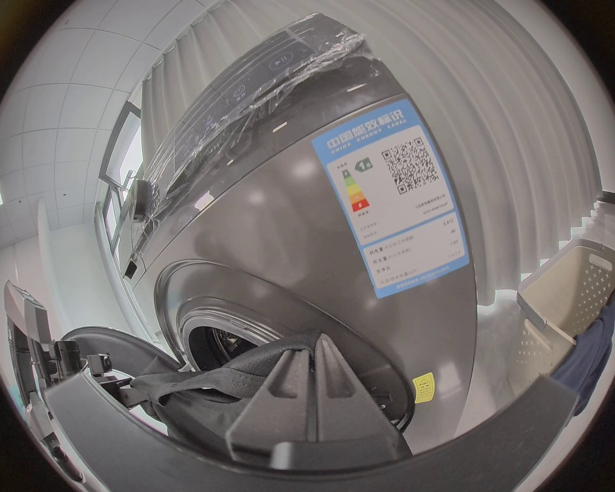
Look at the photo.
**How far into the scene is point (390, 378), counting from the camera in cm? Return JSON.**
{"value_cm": 12.0}

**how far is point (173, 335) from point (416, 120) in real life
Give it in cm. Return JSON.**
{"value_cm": 46.8}

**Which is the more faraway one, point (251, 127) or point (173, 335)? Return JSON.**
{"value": "point (173, 335)"}

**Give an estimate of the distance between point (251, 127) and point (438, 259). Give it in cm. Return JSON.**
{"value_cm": 15.1}

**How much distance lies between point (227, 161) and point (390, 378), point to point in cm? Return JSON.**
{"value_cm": 23.3}

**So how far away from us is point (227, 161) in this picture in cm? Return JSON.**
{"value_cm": 11.0}

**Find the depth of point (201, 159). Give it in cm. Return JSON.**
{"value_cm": 11.2}

